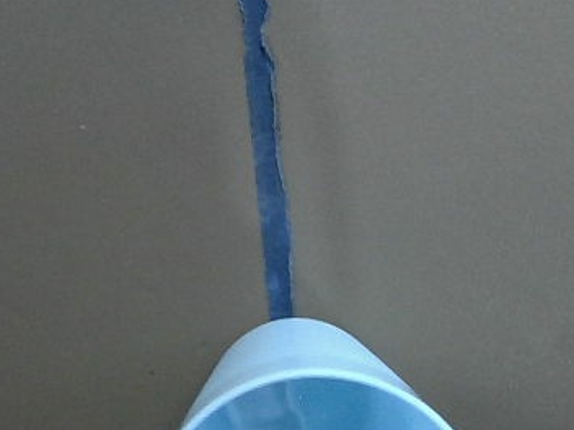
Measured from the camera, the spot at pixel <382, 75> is 24 cm away.
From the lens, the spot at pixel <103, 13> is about 23 cm away.
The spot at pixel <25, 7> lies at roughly 23 cm from the camera.
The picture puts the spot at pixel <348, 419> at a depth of 24 cm.
